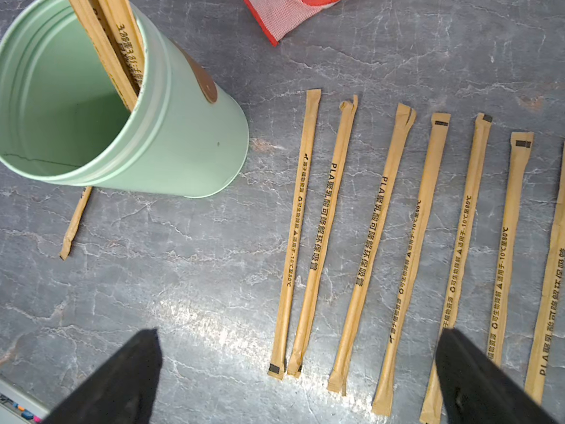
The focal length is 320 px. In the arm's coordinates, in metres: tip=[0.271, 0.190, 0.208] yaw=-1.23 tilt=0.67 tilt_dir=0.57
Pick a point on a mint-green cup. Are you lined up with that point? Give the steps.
Mint-green cup: pixel (66, 135)
Going straight down, the gripper lands at: (335, 272)
Offset right in the image ≈ -0.165 m
Offset up in the image ≈ 0.088 m
Image right, in the arm's axes = (cos(yaw), sin(yaw)) = (cos(-1.23), sin(-1.23)) = (0.334, -0.942)
Image up, in the arm's axes = (-sin(yaw), cos(yaw)) = (0.942, 0.334)
Move = offset right * image right + offset up * image up = -0.165 * (0.334, -0.942) + 0.088 * (0.942, 0.334) = (0.028, 0.185) m
New position = tip + move = (0.271, 0.190) + (0.028, 0.185) = (0.299, 0.375) m
Length of the move = sqrt(0.028^2 + 0.185^2) = 0.187 m
Lined up (within 0.02 m)? 0.187 >= 0.02, so no
